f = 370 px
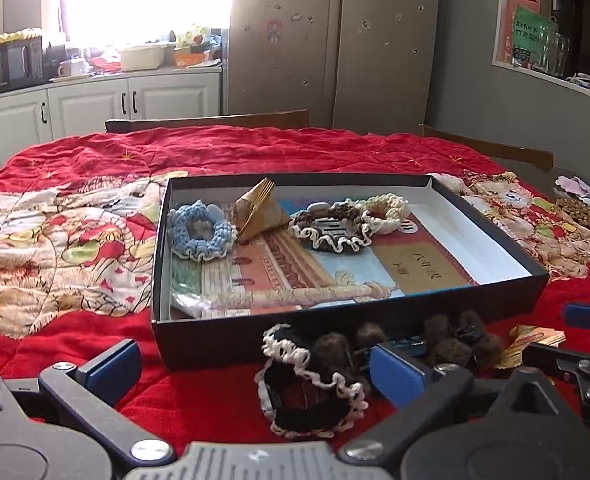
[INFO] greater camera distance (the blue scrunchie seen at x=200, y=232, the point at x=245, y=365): blue scrunchie seen at x=200, y=232
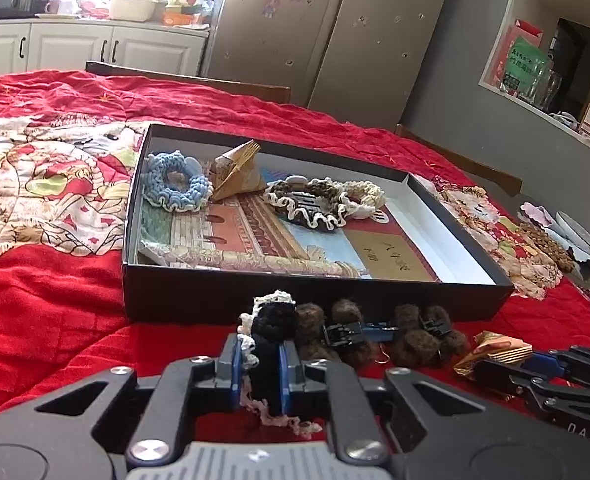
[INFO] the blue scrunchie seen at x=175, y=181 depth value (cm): 29.4
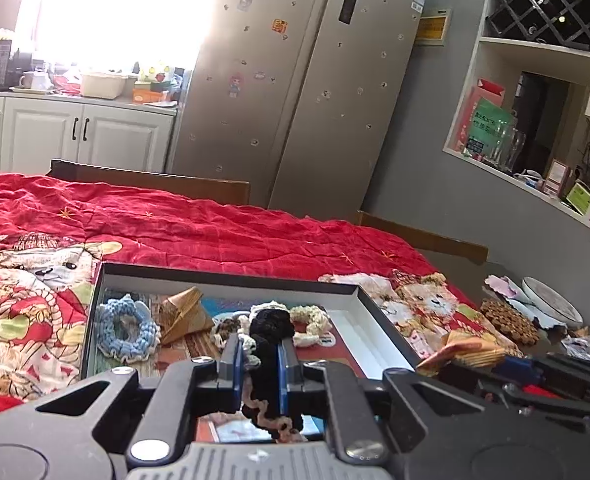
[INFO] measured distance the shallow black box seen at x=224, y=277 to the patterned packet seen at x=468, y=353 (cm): 27.2
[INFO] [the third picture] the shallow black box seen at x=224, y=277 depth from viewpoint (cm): 40.0
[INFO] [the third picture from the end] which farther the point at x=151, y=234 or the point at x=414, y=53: point at x=414, y=53
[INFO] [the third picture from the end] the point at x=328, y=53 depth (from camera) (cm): 136.8
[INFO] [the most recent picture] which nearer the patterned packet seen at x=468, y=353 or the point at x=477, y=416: point at x=477, y=416
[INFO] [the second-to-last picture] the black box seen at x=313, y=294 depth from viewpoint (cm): 21.2
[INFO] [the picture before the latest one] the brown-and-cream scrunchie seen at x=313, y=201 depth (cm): 34.8
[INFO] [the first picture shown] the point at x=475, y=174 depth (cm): 58.4
